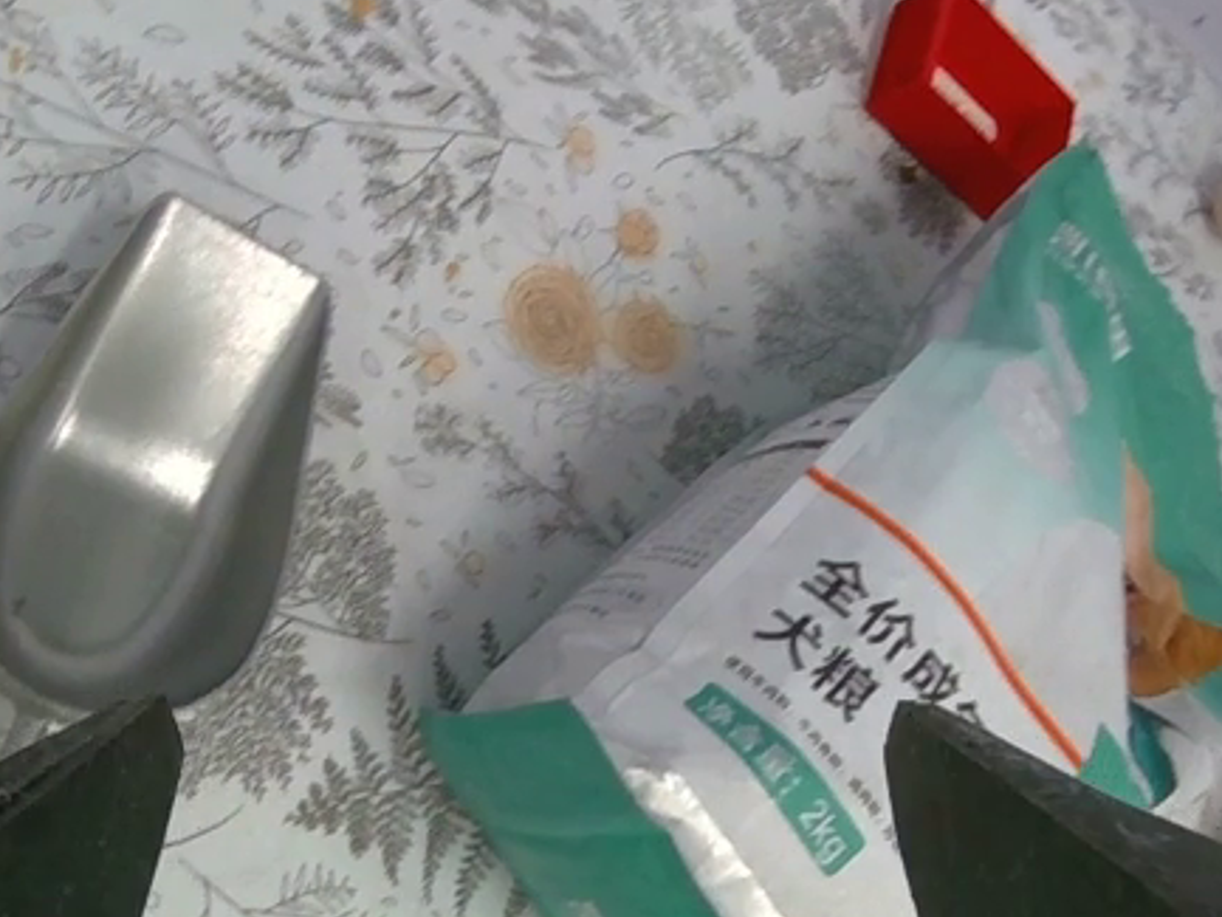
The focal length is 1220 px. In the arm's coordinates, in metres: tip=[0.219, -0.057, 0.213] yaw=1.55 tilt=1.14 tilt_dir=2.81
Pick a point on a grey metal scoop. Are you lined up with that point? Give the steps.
Grey metal scoop: at (128, 500)
Going straight down, the gripper lands at: (101, 751)
Offset right in the image ≈ 0.002 m
Offset up in the image ≈ 0.067 m
Image right, in the arm's axes = (cos(yaw), sin(yaw)) = (cos(1.55), sin(1.55)) = (0.021, 1.000)
Image up, in the arm's axes = (-sin(yaw), cos(yaw)) = (-1.000, 0.021)
Move = offset right × image right + offset up × image up = 0.002 × (0.021, 1.000) + 0.067 × (-1.000, 0.021) = (-0.067, 0.003) m
Goal = tip + move = (0.219, -0.057) + (-0.067, 0.003) = (0.152, -0.054) m
Length of the move = √((-0.067)² + 0.003²) = 0.067 m
Lined up (within 0.02 m)? 0.067 ≥ 0.02, so no
